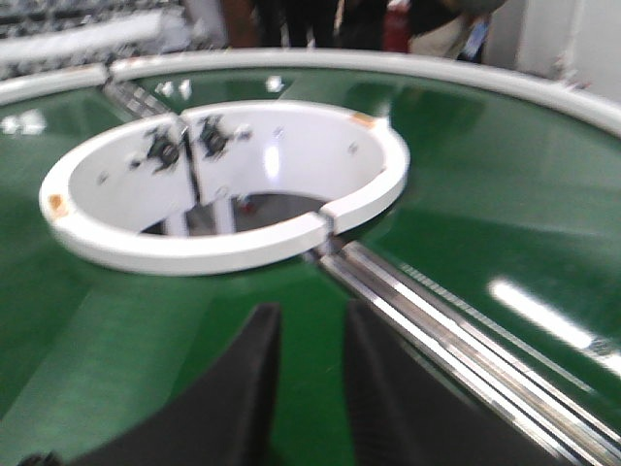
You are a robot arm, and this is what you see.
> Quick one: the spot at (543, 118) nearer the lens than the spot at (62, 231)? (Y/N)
N
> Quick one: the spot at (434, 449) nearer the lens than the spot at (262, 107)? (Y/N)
Y
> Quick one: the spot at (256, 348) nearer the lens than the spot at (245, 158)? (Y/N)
Y
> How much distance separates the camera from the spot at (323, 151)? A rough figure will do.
1104mm
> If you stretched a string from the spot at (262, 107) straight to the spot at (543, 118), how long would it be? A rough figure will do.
654mm
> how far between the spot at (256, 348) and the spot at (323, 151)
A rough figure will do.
1024mm
